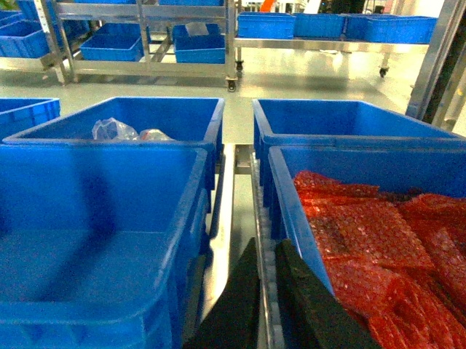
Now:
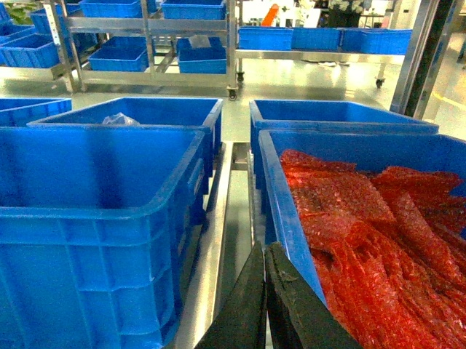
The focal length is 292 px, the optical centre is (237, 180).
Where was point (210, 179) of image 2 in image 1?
[213, 192]
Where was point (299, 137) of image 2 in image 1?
[314, 155]
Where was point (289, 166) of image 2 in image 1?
[304, 190]
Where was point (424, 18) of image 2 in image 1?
[451, 12]
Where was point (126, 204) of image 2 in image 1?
[120, 228]
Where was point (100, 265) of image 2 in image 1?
out of view
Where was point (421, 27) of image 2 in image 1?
[448, 22]
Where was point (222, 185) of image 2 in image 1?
[226, 201]
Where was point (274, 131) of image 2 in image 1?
[286, 148]
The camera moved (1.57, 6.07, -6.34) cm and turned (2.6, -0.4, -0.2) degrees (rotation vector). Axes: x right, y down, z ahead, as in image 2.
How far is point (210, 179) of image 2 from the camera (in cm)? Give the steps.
In image 1: (213, 192)
Lens distortion: small
Corrected for the turn = (213, 192) rotated by (-2.6, 0.4, 0.2) degrees = (215, 205)
Parallax in y = 205 - 179 = 26 px
Pixels from centre = 205 - 180 = 25 px
Depth = (focal length * move down - pixels from centre * move ahead) / parallax = (292 * 6.07 - 25 * (-6.34)) / 26 = (1772.44 - (-158.5)) / 26 = 1930.94 / 26 = 74.3 cm
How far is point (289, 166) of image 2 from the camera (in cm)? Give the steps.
In image 1: (304, 190)
Lens distortion: small
Corrected for the turn = (304, 190) rotated by (-2.6, 0.4, 0.2) degrees = (306, 204)
Parallax in y = 204 - 166 = 38 px
Pixels from centre = 204 - 180 = 24 px
Depth = (focal length * move down - pixels from centre * move ahead) / parallax = (292 * 6.07 - 24 * (-6.34)) / 38 = (1772.44 - (-152.16)) / 38 = 1924.6 / 38 = 50.6 cm
